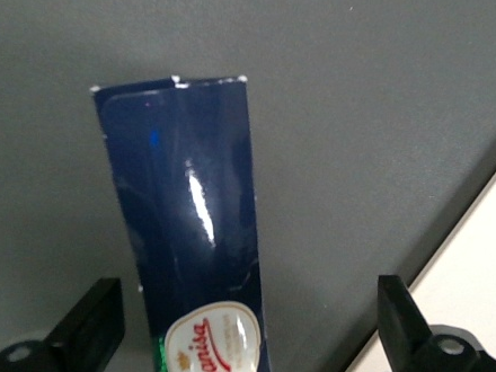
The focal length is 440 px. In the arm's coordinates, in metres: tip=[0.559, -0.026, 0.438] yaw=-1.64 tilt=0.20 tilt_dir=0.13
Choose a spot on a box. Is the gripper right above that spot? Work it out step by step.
Box: pixel (192, 221)
Going straight down, the gripper lands at: (245, 276)
Gap right in the picture ≈ -0.011 m
Gap up in the picture ≈ 0.027 m
Picture right, in the arm's axes = (cos(yaw), sin(yaw)) = (cos(-1.64), sin(-1.64)) = (-0.069, -0.998)
Picture up, in the arm's axes = (-sin(yaw), cos(yaw)) = (0.998, -0.069)
Move = gap right × picture right + gap up × picture up = -0.011 × (-0.069, -0.998) + 0.027 × (0.998, -0.069) = (0.028, 0.009) m
New position = tip + move = (0.559, -0.026) + (0.028, 0.009) = (0.587, -0.017) m
Distance to move = √(0.028² + 0.009²) = 0.029 m
Lined up (within 0.02 m)? 0.029 ≥ 0.02, so no
